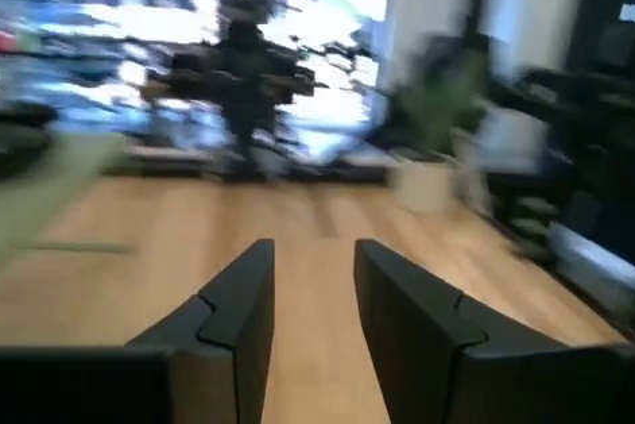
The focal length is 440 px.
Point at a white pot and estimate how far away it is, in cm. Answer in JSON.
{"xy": [419, 180], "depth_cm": 66.1}
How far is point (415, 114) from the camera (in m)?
0.662
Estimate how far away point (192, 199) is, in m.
0.671
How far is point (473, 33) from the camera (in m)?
0.695
